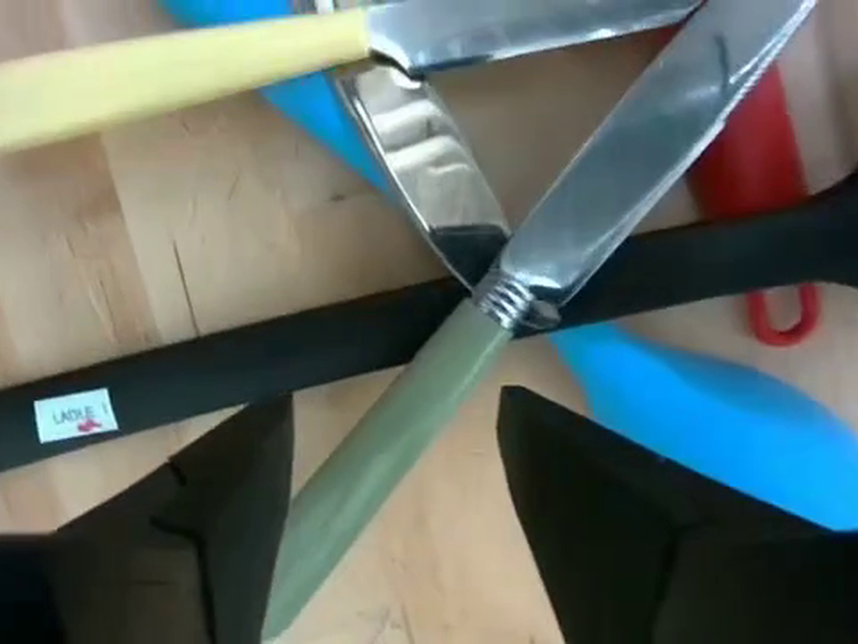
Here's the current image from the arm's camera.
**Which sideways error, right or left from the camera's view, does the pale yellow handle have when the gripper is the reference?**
Left.

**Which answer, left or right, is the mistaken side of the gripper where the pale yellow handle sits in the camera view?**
Right.

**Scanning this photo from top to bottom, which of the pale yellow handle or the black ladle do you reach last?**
The black ladle.

